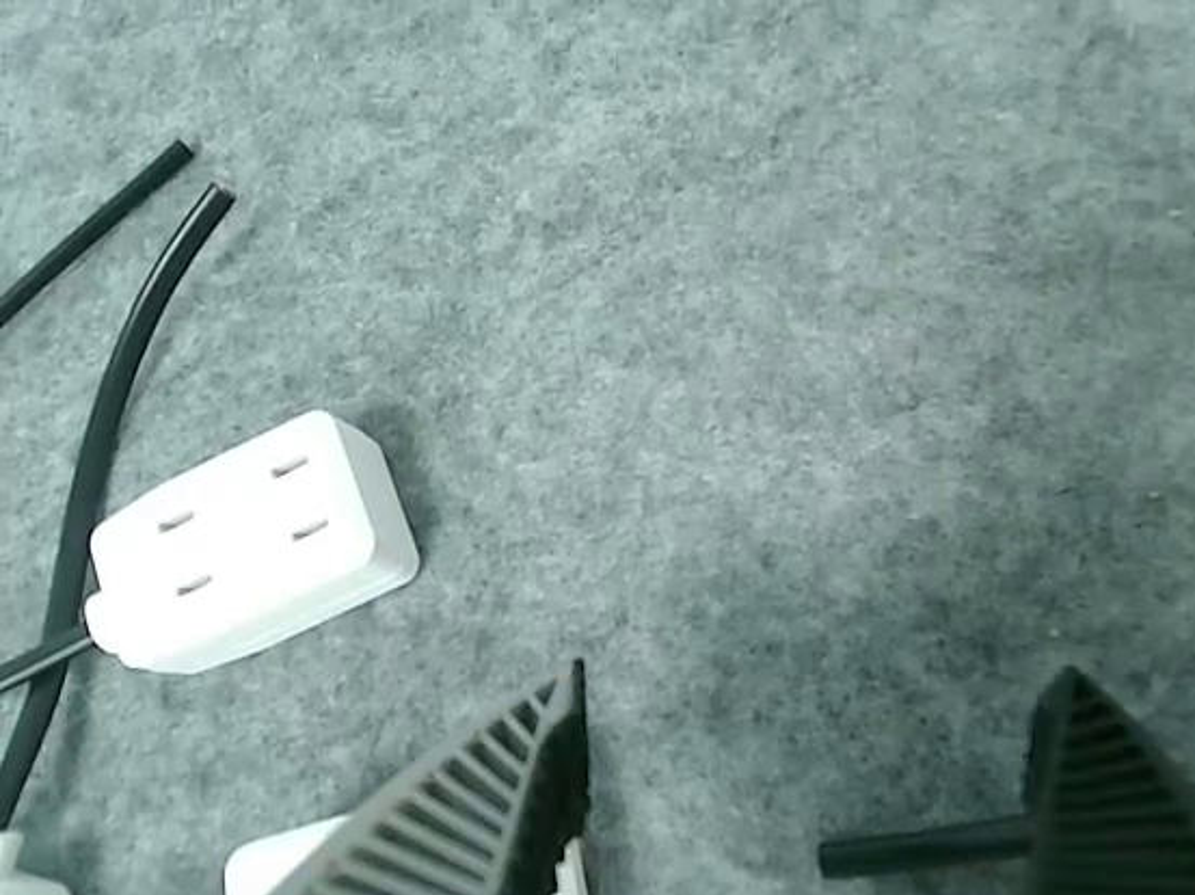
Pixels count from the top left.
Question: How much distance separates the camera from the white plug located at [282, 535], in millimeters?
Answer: 160 millimeters

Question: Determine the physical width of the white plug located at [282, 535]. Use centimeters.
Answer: 3.2 centimeters

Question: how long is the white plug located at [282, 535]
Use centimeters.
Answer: 5.7 centimeters

